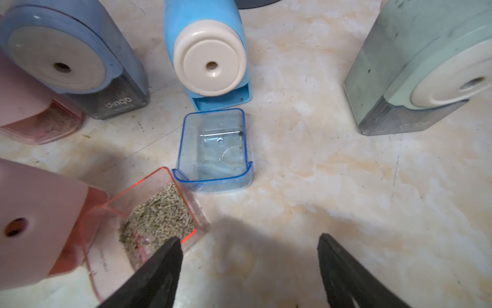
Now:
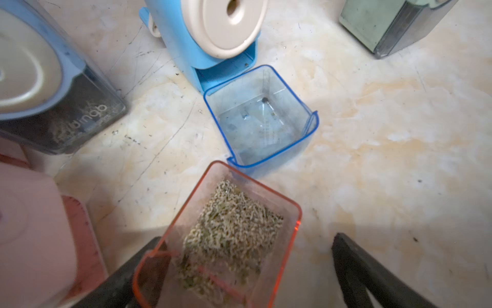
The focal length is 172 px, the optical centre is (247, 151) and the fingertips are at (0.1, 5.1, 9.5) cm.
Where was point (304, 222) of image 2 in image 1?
[217, 242]
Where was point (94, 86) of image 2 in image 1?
[125, 86]
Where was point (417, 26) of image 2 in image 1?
[410, 118]
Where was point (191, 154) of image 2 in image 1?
[170, 153]
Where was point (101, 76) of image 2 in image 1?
[135, 78]
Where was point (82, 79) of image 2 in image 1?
[118, 80]
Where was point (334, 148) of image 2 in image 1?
[274, 197]
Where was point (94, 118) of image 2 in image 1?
[122, 104]
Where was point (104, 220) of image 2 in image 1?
[101, 173]
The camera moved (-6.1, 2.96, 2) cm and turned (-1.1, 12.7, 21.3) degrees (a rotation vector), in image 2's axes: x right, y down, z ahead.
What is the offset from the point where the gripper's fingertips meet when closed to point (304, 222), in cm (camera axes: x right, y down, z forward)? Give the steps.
In image 1: (217, 242)
Lens distortion: small
Corrected for the turn = (217, 242) rotated by (1.1, -12.7, -21.3) degrees = (214, 254)
Shift in x = 214 - 304 = -90 px
Pixels from centre = 214 - 247 = -33 px
Depth = (focal length × move right - pixels from centre × move ahead) / shift = (172 × (-6.1) - (-33) × 2) / (-90) = (-1049.2 - (-66)) / (-90) = -983.2 / (-90) = 10.9 cm
Right of the camera ≈ 3.6 cm
Down from the camera ≈ 4.2 cm
Offset = (right, down, depth) - fingertips = (3.6, 4.2, 10.9) - (0.1, 5.1, 9.5) = (3.5, -0.9, 1.4) cm
Would closing now pinch that exact spot? no
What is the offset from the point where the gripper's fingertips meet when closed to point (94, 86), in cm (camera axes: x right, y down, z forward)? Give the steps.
In image 1: (125, 86)
Lens distortion: small
Corrected for the turn = (125, 86) rotated by (1.1, -12.7, -21.3) degrees = (33, 135)
Shift in x = 33 - 94 = -61 px
Pixels from centre = 33 - 247 = -214 px
Depth = (focal length × move right - pixels from centre × move ahead) / shift = (172 × (-6.1) - (-214) × 2) / (-61) = (-1049.2 - (-428)) / (-61) = -621.2 / (-61) = 10.2 cm
Right of the camera ≈ -9.1 cm
Down from the camera ≈ -3.6 cm
Offset = (right, down, depth) - fingertips = (-9.1, -3.6, 10.2) - (0.1, 5.1, 9.5) = (-9.2, -8.7, 0.7) cm
Would closing now pinch that exact spot? no
